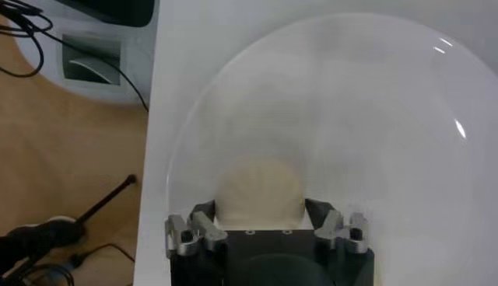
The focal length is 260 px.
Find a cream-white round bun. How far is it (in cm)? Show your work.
Pixel: (258, 190)
Endpoints: (215, 195), (302, 193)
Size in pixels = √((302 − 215)² + (195 − 193)²) = 87 px
True size ≈ 8.0 cm
Depth = focal length × true size / size in pixels = 260 × 8.0 / 87 = 23.9 cm
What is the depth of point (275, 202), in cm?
23.2
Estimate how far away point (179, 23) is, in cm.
22.8
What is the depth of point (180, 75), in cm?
23.2
